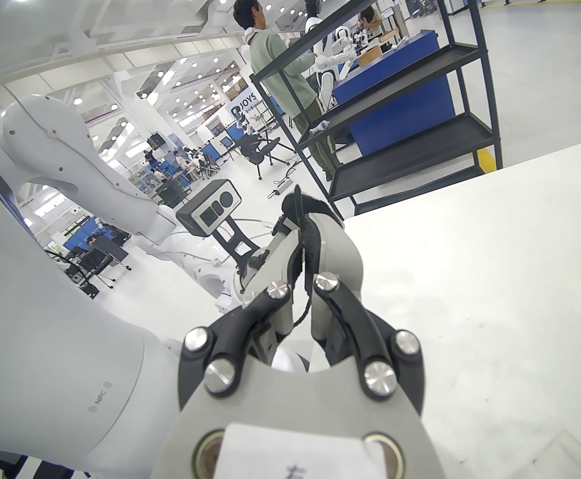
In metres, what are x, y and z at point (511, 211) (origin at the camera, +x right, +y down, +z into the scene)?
(0.336, -0.025, 0.338)

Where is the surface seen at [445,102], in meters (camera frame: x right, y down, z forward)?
(0.857, -0.740, 1.261)

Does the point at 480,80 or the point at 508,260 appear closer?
the point at 508,260

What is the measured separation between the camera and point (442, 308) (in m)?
0.297

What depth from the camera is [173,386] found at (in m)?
0.342

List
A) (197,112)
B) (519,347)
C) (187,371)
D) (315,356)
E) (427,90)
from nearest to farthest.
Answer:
(187,371) < (519,347) < (315,356) < (427,90) < (197,112)

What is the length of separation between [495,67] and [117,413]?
148.58 inches

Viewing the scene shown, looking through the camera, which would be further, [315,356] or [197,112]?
[197,112]

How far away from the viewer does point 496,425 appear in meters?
0.190

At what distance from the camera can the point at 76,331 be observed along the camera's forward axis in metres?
0.261

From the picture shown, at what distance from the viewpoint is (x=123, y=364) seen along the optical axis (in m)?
0.296

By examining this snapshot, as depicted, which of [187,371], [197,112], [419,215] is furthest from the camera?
[197,112]

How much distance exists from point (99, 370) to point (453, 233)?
1.906 feet

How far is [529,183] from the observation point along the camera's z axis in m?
0.353

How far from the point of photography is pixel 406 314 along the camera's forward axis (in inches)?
12.51

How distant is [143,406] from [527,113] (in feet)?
8.352

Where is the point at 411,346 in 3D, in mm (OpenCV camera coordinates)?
(36, 39, 70)

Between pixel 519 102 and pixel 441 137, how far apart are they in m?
1.364

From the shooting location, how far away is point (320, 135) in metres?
1.077

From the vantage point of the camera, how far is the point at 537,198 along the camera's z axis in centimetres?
32.6

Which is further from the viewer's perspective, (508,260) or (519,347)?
(508,260)

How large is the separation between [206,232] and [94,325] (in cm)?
25.5

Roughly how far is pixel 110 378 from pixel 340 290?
0.390m
